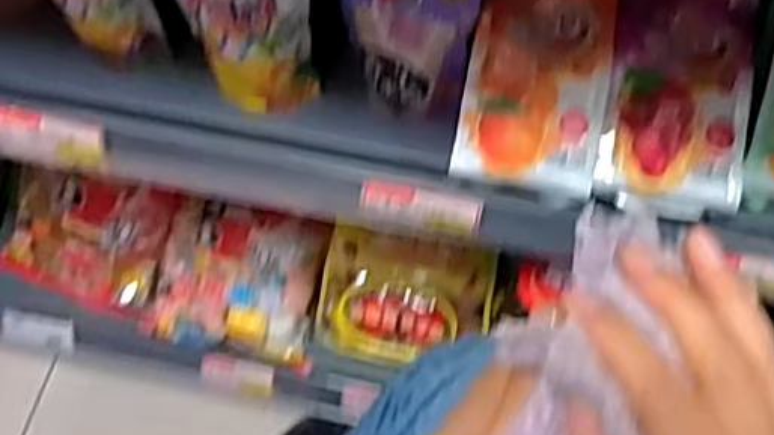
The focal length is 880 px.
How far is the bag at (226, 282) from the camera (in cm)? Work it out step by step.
Opposite edges: (159, 262), (314, 296)
Real size: about 15.1 cm
Apparent size = sqrt((314 - 159)^2 + (296 - 262)^2) = 159 px
Depth = focal length * real size / apparent size = 880 * 15.1 / 159 = 83.6 cm
